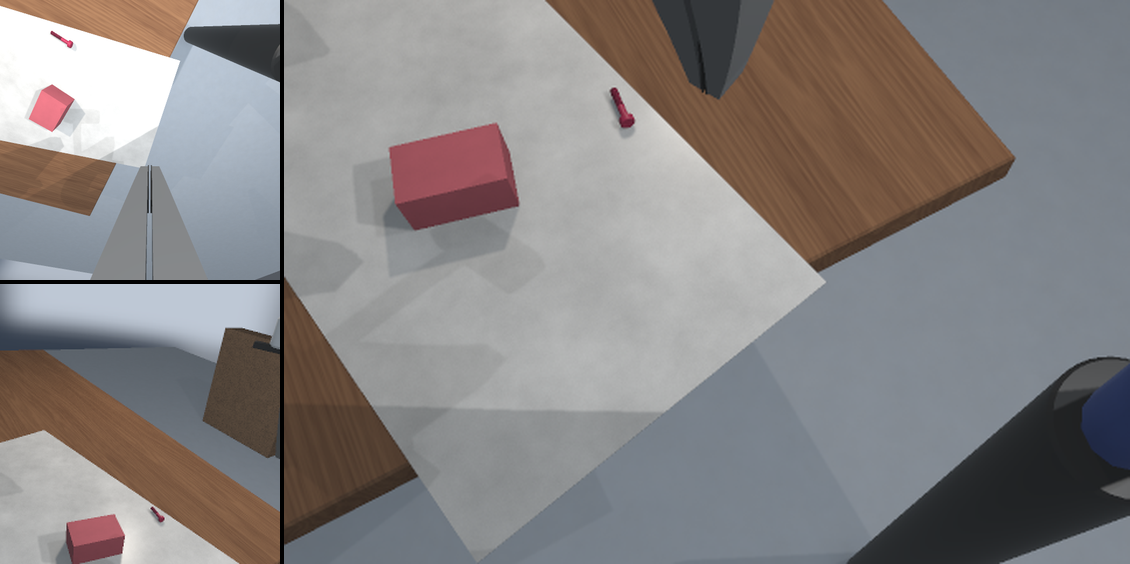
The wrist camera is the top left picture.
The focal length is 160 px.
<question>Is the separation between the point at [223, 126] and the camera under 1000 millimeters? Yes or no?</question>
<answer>No</answer>
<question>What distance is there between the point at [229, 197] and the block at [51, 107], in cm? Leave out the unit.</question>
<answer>224.9</answer>
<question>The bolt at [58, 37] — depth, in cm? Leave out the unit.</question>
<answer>27.5</answer>
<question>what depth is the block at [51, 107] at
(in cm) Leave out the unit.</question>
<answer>31.8</answer>
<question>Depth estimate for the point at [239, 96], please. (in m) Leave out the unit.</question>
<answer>1.237</answer>
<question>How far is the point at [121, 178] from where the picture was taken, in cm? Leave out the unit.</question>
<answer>187.3</answer>
